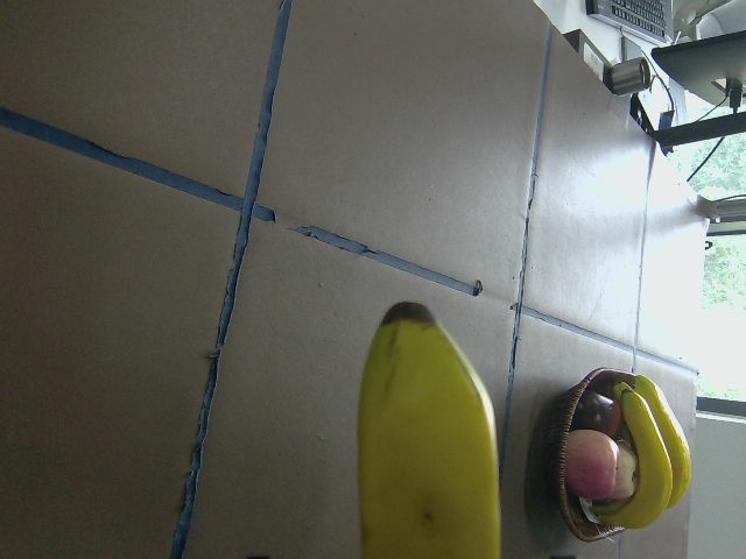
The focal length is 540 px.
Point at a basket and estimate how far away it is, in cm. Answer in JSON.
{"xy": [599, 379], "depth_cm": 75.7}
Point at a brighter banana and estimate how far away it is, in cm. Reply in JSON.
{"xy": [646, 506], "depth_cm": 71.3}
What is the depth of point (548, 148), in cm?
72.8
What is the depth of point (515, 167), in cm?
66.8
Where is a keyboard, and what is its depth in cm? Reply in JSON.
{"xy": [656, 22], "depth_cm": 130.7}
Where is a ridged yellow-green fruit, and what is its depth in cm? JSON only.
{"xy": [426, 422], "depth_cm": 11.3}
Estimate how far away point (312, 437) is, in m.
0.440
